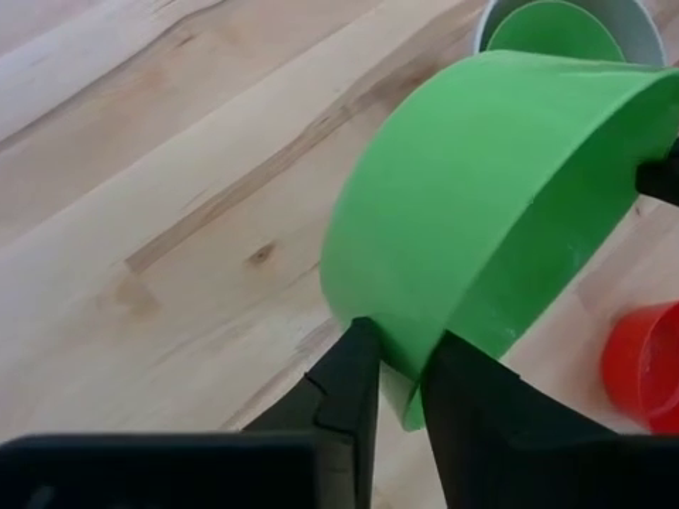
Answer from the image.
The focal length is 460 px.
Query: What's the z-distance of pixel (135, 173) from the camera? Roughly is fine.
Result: 28 cm.
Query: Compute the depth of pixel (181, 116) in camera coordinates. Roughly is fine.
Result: 29 cm.
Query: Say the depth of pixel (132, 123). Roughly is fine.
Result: 28 cm.
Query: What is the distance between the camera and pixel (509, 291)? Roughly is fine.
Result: 17 cm.
